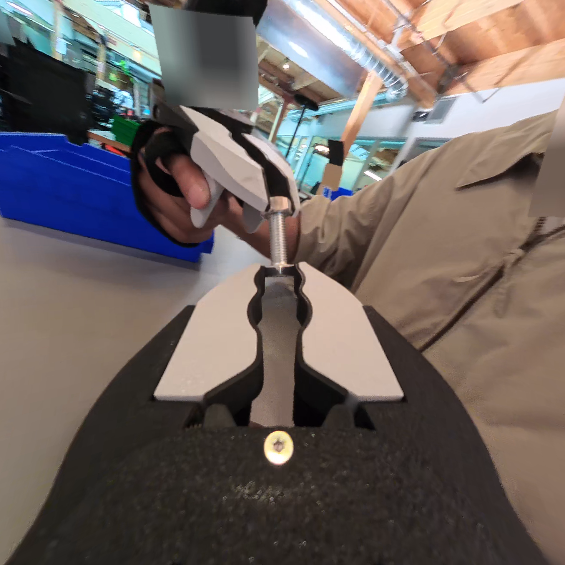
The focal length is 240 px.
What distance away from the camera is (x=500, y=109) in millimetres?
3068

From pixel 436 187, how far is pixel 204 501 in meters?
0.433

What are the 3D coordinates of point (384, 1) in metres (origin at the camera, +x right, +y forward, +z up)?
(1.173, 2.718, 3.218)

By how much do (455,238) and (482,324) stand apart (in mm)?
111

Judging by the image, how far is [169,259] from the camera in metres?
0.410

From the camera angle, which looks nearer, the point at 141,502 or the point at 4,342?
the point at 141,502

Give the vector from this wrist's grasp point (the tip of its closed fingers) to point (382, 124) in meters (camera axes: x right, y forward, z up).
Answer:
(1.953, 4.501, 3.095)

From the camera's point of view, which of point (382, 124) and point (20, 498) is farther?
point (382, 124)

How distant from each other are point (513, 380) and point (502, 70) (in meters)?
4.836

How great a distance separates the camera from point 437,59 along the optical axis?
3.515 meters

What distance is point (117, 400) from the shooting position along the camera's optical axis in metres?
0.061

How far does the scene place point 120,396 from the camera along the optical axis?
0.205 ft

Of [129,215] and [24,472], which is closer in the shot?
[24,472]

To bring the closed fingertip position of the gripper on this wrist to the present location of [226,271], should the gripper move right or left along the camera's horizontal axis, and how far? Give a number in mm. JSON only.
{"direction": "left", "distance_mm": 107}

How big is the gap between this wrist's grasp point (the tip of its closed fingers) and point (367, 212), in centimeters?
32.6

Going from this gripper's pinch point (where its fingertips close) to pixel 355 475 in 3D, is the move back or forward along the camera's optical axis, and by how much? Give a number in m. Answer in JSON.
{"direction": "back", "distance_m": 0.098}

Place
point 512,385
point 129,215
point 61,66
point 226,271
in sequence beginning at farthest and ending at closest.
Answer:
point 61,66, point 226,271, point 129,215, point 512,385

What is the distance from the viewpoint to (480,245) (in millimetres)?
284

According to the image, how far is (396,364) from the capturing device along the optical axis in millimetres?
71

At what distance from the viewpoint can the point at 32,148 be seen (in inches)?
14.80

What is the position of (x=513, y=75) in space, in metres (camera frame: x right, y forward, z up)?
(2.914, 2.985, 2.607)

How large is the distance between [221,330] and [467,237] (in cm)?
33.9

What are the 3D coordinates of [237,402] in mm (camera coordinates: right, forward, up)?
(-14, 70, -36)

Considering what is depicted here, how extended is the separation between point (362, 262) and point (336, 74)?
15.108ft

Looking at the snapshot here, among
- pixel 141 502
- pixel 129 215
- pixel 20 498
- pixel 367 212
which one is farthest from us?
pixel 367 212

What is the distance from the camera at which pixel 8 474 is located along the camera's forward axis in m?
0.133
